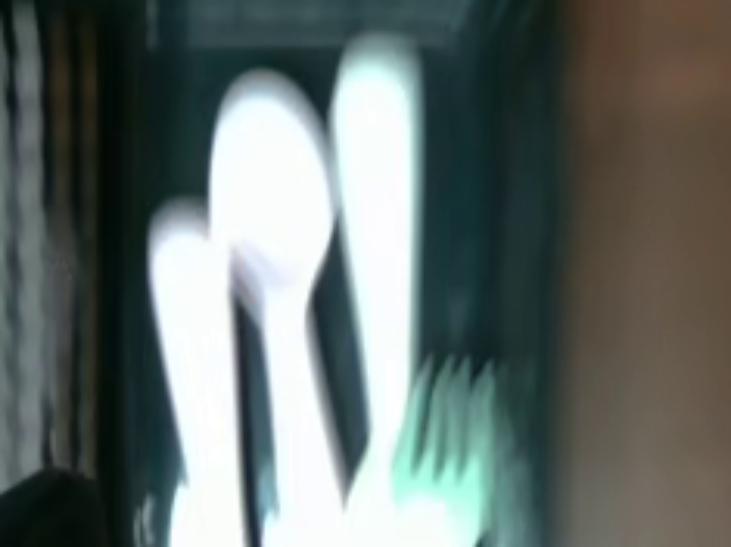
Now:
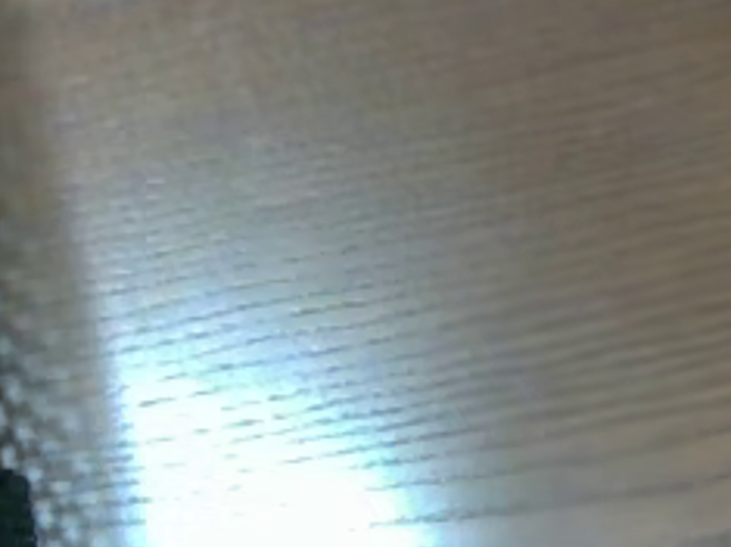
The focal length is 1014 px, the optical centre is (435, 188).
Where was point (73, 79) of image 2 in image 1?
[662, 198]
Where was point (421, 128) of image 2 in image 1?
out of view
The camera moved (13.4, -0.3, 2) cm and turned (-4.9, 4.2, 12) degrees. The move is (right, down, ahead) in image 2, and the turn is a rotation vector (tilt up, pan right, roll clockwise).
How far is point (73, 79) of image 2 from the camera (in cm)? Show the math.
In image 1: (662, 198)
Lens distortion: small
Corrected for the turn = (662, 198) rotated by (4.9, -4.2, -12) degrees = (575, 73)
Disparity in x = 575 - 73 = 502 px
Pixels from centre = 575 - 435 = 140 px
Depth = (focal length * move right - pixels from centre * move ahead) / disparity = (1014 * 13.4 - 140 * 2) / 502 = (13587.6 - 280) / 502 = 13307.6 / 502 = 26.5 cm
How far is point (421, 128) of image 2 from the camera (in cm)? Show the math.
In image 1: out of view, so can't triangulate
Estimated depth: about 27.3 cm
